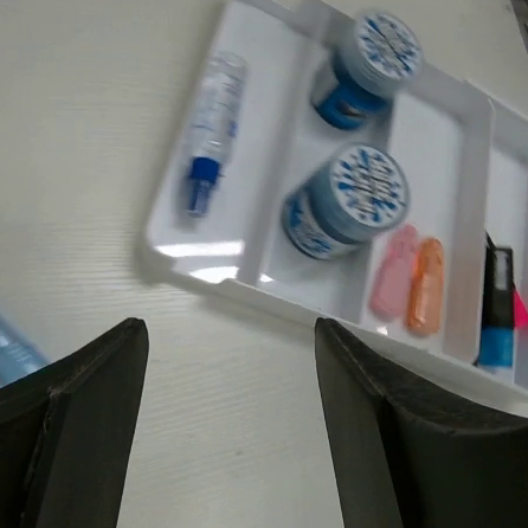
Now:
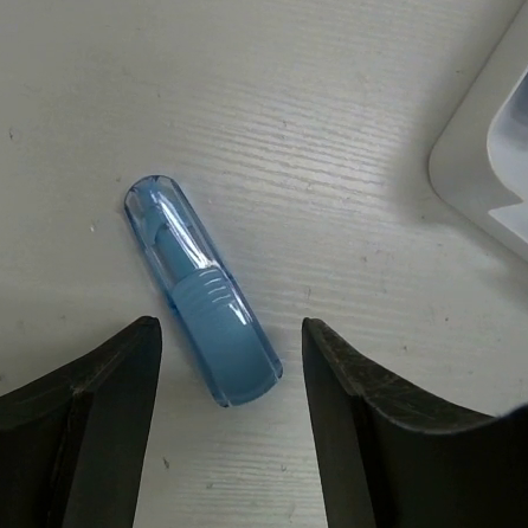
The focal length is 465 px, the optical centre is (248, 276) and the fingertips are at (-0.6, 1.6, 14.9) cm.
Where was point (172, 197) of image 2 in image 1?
out of view
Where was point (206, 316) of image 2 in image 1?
[16, 372]
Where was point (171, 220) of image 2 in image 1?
out of view
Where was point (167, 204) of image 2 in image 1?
out of view
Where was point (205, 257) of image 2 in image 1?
[8, 338]
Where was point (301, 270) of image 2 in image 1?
[76, 332]
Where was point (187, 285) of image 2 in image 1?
[0, 357]
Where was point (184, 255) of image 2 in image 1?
out of view
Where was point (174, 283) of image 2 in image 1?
out of view
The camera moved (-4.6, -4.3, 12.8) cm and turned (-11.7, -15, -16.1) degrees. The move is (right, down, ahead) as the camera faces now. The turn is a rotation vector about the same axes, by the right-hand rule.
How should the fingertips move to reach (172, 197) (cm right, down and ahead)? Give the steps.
Match in image 1: out of view, so can't triangulate
Depth by eye ≈ 15.6 cm
Right of the camera = (x − centre x) × depth / focal length = (172 − 248) × 15.6 / 465 = -2.5 cm
Down from the camera = (y − centre y) × depth / focal length = (197 − 276) × 15.6 / 465 = -2.7 cm
Offset = (right, down, depth) − fingertips = (-2.5, -2.7, 15.6) − (-0.6, 1.6, 14.9) = (-1.9, -4.3, 0.7) cm
Would closing now pinch that exact spot? no
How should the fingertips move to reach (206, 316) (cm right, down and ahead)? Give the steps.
Match in image 1: (16, 372)
Lens distortion: small
With the camera's turn undone = (16, 372) rotated by (11.7, 15, 16.1) degrees = (151, 227)
Disparity in y = 227 − 316 = -89 px
Pixels from centre = 227 − 276 = -49 px
Depth = (focal length × move down − pixels from centre × move ahead) / disparity = (465 × (-4.3) − (-49) × 12.8) / (-89) = (-1999.5 − (-627.2)) / (-89) = -1372.3 / (-89) = 15.4 cm
Right of the camera = (x − centre x) × depth / focal length = (206 − 248) × 15.4 / 465 = -1.4 cm
Down from the camera = (y − centre y) × depth / focal length = (316 − 276) × 15.4 / 465 = 1.3 cm
Offset = (right, down, depth) − fingertips = (-1.4, 1.3, 15.4) − (-0.6, 1.6, 14.9) = (-0.8, -0.3, 0.5) cm
Would closing now pinch that exact spot? maybe
